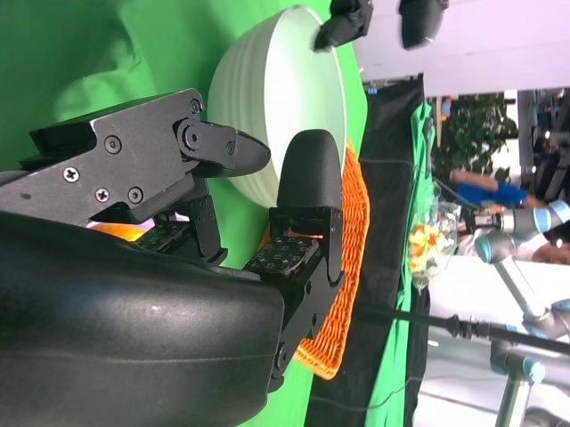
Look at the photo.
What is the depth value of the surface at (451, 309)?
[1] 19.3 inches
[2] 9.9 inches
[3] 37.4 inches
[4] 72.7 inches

4

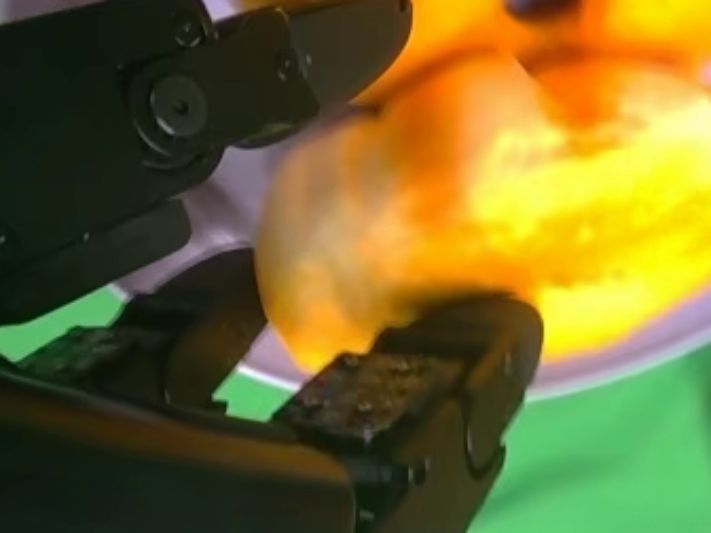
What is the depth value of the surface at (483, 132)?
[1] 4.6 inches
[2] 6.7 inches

1

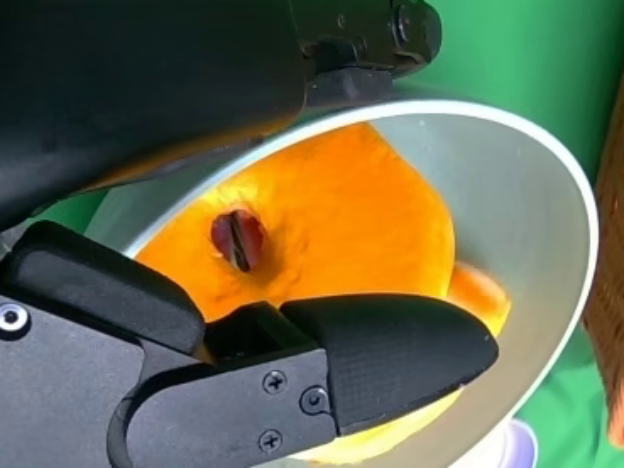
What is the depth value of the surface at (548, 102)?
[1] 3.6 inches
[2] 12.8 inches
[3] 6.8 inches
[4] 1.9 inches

2

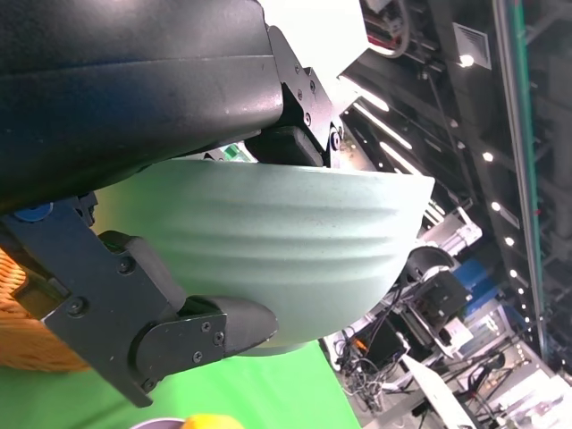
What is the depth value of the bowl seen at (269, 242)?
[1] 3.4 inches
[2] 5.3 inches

2

